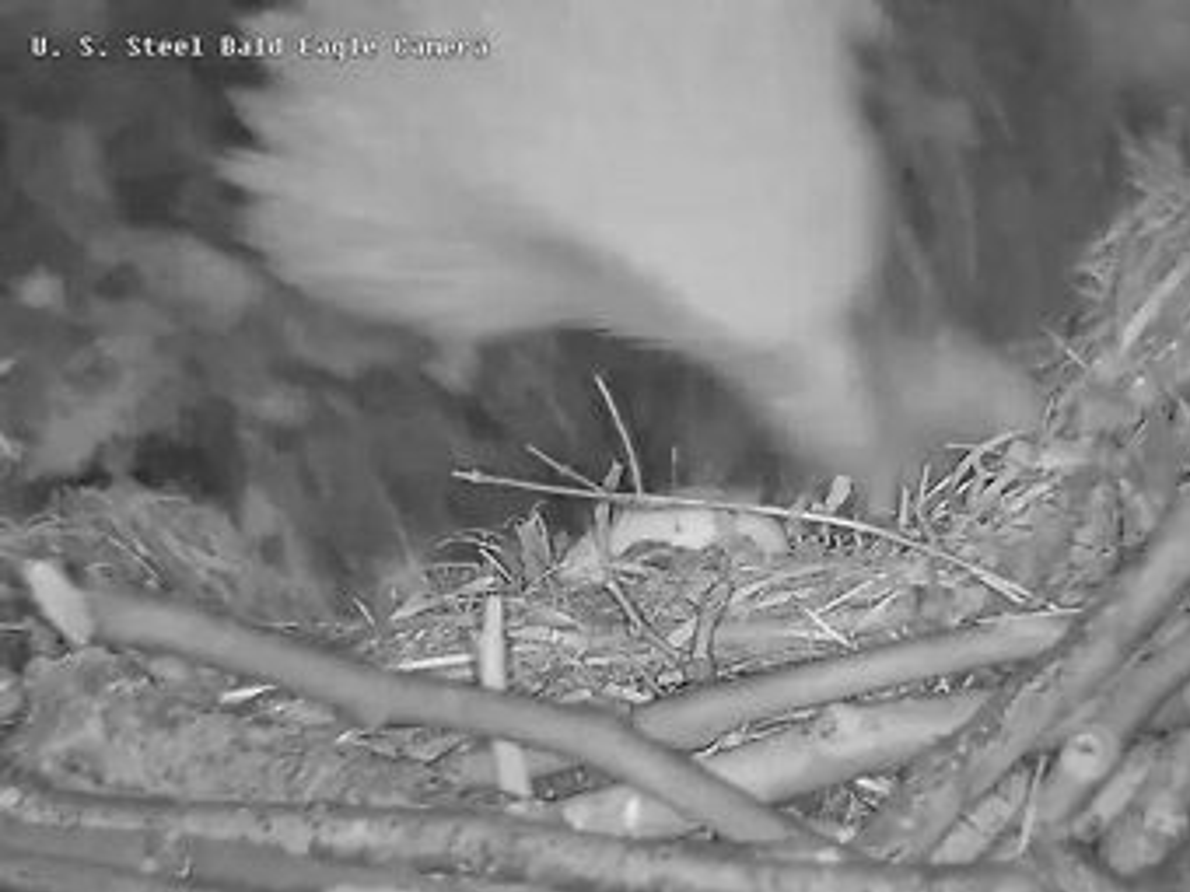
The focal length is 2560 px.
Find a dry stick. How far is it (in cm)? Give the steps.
Pixel: (425, 704)
Edges: (33, 585), (824, 844)
Apparent size = √((824 − 33)² + (844 − 585)²) = 832 px
Actual size ≈ 37.0 cm
Distance = focal length × actual size / apparent size = 2560 × 37.0 / 832 = 113.8 cm
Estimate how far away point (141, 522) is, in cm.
148.1
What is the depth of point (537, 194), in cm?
145.6
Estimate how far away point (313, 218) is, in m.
1.47
